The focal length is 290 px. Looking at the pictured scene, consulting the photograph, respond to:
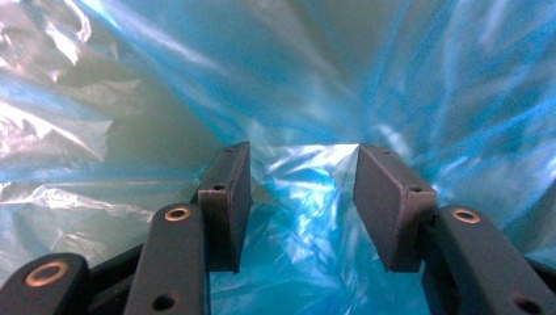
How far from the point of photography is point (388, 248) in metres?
0.079

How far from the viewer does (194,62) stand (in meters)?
0.147

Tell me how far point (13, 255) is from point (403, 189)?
202mm

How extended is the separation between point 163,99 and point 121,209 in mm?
61

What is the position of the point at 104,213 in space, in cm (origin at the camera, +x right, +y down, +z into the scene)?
(-8.9, 2.8, 14.5)

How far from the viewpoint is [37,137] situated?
5.97 inches

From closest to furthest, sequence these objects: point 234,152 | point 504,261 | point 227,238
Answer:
point 504,261, point 227,238, point 234,152

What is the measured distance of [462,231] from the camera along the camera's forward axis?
2.40 inches

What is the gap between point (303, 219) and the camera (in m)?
0.141

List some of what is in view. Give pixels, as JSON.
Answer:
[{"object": "blue film", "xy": [315, 79]}]

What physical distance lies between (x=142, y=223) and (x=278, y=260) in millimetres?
71

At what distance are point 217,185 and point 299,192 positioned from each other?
0.070 m

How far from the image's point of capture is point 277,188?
0.460 ft

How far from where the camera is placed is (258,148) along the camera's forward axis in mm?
138

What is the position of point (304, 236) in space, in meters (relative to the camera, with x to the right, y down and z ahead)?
(0.013, 0.039, 0.141)

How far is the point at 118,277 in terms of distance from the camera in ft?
0.208

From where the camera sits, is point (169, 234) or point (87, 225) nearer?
point (169, 234)

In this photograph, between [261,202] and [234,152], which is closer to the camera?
[234,152]
